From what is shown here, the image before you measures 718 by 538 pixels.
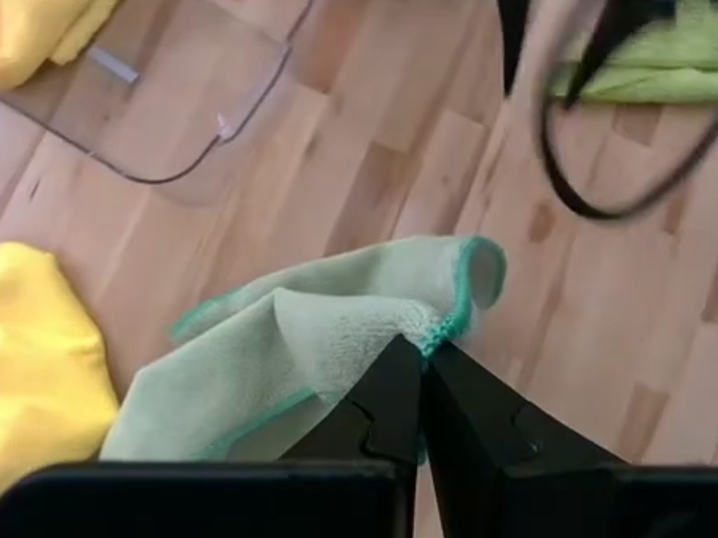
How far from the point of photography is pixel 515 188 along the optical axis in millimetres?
414

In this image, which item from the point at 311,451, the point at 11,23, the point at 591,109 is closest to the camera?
the point at 311,451

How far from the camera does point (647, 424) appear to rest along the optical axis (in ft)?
1.313

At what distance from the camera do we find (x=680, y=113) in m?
0.435

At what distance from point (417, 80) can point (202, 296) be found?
24.1 cm

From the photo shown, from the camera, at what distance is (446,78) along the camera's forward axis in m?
0.421

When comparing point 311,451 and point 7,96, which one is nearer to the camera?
point 311,451

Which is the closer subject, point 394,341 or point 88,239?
point 394,341

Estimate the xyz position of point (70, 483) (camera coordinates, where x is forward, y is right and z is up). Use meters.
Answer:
(0.034, -0.019, -0.014)

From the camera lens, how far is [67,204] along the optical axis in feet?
1.260

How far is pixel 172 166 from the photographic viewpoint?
39.4 centimetres

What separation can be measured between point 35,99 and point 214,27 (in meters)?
0.142

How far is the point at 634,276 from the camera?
0.414m

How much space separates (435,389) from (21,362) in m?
0.345

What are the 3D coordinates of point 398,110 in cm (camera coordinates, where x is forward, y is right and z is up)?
(41.4, 3.3, 12.7)

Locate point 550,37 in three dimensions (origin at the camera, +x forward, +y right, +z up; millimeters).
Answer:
(433, 164, 198)

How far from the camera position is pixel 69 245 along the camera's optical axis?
0.381m

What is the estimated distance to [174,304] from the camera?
0.382m

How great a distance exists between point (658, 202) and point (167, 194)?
39.7 centimetres

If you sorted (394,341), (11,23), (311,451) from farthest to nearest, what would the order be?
(11,23) → (394,341) → (311,451)

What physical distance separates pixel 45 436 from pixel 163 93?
253 millimetres

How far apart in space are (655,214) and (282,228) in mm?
309

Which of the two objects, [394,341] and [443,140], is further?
[443,140]
